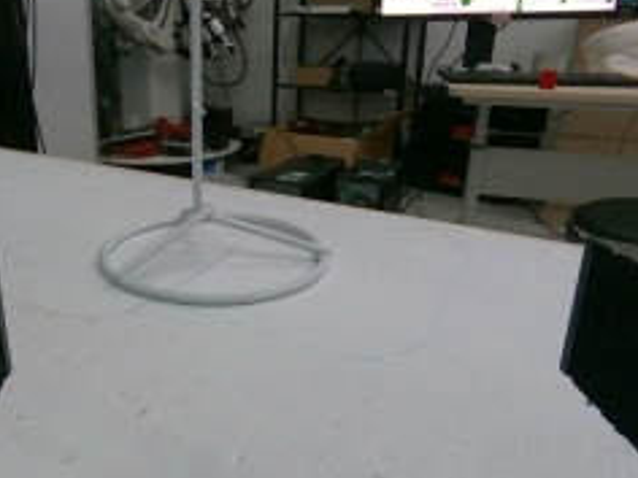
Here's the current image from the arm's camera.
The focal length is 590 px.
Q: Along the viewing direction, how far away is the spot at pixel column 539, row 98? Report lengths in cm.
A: approx. 136.1 centimeters
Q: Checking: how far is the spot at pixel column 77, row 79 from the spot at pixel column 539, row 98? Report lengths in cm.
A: approx. 195.0 centimeters
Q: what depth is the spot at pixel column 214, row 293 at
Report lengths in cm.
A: approx. 29.9 centimeters
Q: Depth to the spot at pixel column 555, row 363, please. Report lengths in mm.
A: approx. 264 millimeters
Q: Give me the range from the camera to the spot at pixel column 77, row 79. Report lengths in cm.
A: approx. 248.3 centimeters
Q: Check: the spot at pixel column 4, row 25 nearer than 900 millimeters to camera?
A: no
